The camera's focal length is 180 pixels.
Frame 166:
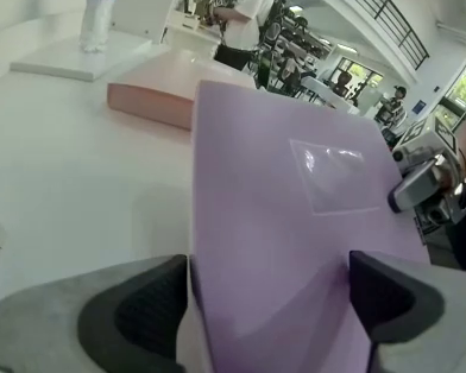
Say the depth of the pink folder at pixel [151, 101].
Approximately 22 centimetres.
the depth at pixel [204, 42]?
About 108 centimetres.
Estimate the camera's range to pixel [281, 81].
Approximately 285 centimetres.
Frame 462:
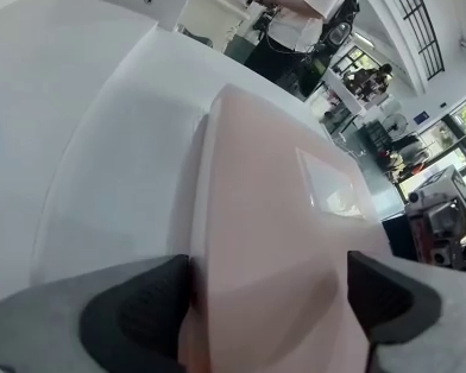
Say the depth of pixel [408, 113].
Maybe 312 centimetres.
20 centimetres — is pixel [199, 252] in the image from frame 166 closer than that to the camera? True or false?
True.
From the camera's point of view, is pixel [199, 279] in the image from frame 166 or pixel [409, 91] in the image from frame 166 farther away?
The farther one is pixel [409, 91] in the image from frame 166.
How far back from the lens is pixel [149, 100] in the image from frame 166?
22 centimetres.
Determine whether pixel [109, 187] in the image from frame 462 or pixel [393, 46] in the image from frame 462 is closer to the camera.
Pixel [109, 187] in the image from frame 462 is nearer.
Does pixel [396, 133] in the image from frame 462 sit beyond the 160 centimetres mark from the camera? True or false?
True.
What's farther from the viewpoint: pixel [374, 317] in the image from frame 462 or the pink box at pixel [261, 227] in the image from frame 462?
The pink box at pixel [261, 227] in the image from frame 462 lies farther out.
